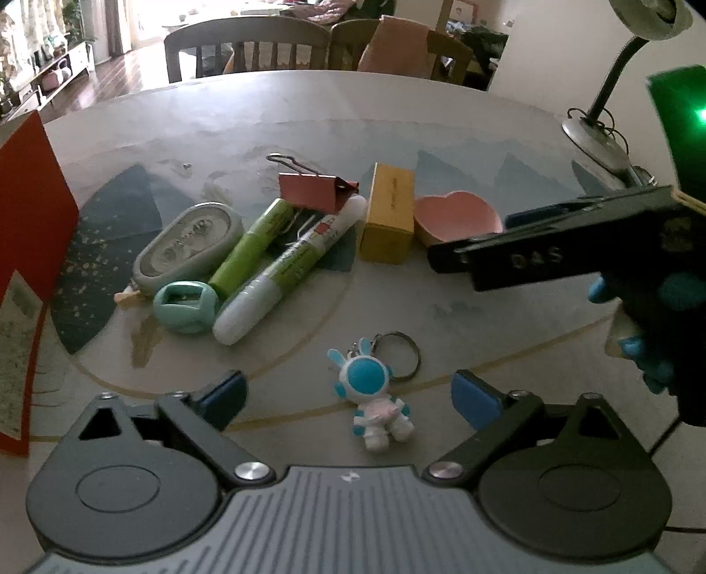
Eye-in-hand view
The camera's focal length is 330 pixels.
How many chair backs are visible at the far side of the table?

Two chair backs are visible.

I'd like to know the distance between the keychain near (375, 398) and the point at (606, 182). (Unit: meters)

0.538

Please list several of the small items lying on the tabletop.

Rabbit-eared keychain, marker, binder clip, yellow box, heart-shaped dish

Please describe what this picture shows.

A gripper's two jaws face a table holding assorted small objects, with a second black device reaching in from the right and a room in the background.

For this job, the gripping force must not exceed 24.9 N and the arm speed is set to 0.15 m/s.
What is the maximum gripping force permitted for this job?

24.9 N

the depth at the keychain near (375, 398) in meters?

0.155

